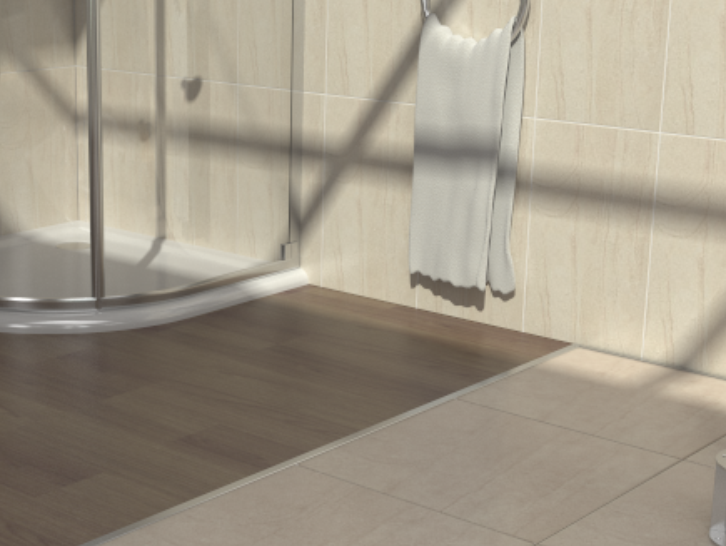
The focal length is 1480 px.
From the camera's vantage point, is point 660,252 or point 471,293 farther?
point 471,293

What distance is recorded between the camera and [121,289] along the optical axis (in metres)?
3.45

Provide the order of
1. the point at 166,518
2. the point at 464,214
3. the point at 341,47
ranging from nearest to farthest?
the point at 166,518, the point at 464,214, the point at 341,47

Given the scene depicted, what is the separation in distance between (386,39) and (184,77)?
20.1 inches

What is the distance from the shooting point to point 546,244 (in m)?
3.43

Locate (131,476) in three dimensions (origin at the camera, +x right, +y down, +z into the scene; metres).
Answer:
(-0.40, 0.36, 2.55)

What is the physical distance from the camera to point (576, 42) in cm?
330

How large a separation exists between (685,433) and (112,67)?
4.82 feet

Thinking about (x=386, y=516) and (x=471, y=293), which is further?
(x=471, y=293)

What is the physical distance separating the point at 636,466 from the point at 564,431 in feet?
0.65

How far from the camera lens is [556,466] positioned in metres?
2.68

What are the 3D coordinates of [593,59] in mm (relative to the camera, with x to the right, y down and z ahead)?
(494, -462, 3277)

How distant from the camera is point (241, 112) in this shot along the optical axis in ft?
11.9

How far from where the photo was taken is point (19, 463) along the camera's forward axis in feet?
8.50

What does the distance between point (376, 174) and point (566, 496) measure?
4.40 ft

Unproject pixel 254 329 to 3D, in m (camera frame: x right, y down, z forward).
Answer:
(-0.25, 0.13, 3.46)

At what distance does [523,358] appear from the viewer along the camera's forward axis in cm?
331

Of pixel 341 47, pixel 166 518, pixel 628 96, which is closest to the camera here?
pixel 166 518

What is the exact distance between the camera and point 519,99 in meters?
3.39

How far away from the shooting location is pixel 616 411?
2.98 meters

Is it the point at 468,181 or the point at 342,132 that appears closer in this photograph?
the point at 468,181

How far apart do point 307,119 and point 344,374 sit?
891 mm

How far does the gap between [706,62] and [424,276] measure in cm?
88
